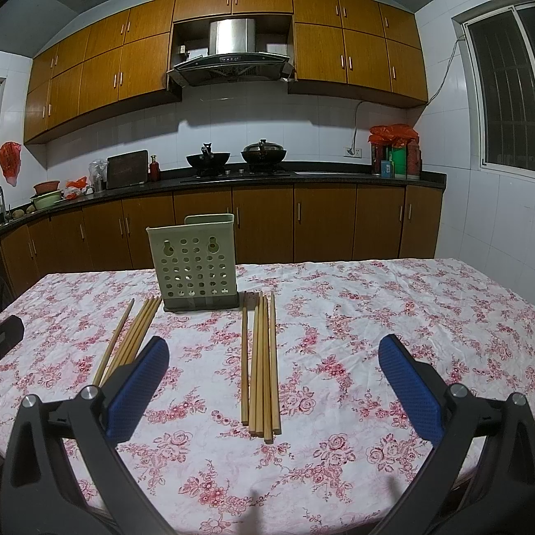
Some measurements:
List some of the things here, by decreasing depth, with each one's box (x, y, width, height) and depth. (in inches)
1. red sauce bottle: [149, 155, 11, 27], 72.8 in
2. gas stove: [182, 166, 115, 15], 67.7 in
3. red plastic bag: [368, 123, 51, 25], 67.5 in
4. black wok: [241, 139, 45, 26], 62.3 in
5. black wok: [186, 144, 44, 28], 61.5 in
6. wooden chopstick: [125, 297, 36, 67], 13.4 in
7. wooden chopstick: [269, 291, 12, 144], 9.2 in
8. wooden chopstick: [241, 292, 8, 134], 8.6 in
9. wooden chopstick: [262, 295, 11, 149], 8.3 in

